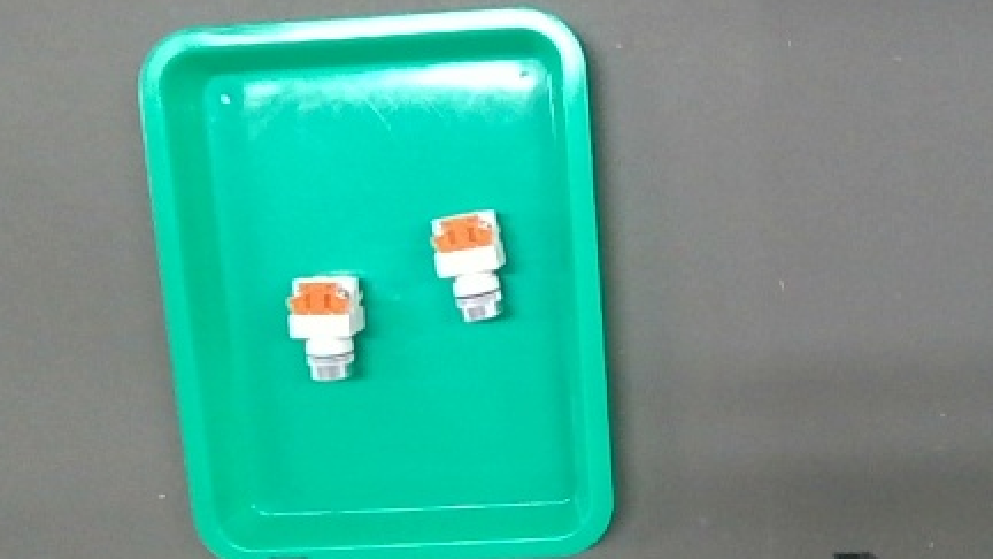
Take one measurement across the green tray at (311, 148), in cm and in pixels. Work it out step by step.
Real size ≈ 26.5 cm
Edge pixels: (166, 305), (599, 277)
Apparent size = √((599 - 166)² + (305 - 277)²) = 434 px
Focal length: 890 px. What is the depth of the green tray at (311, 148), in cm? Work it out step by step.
Distance from the camera = focal length · real size / apparent size = 890 · 26.5 / 434 = 54.3 cm
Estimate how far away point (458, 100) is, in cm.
54.5
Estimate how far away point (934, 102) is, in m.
0.54
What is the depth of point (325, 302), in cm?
53.6
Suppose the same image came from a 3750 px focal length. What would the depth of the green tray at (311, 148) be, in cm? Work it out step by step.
Distance from the camera = focal length · real size / apparent size = 3750 · 26.5 / 434 = 229.0 cm
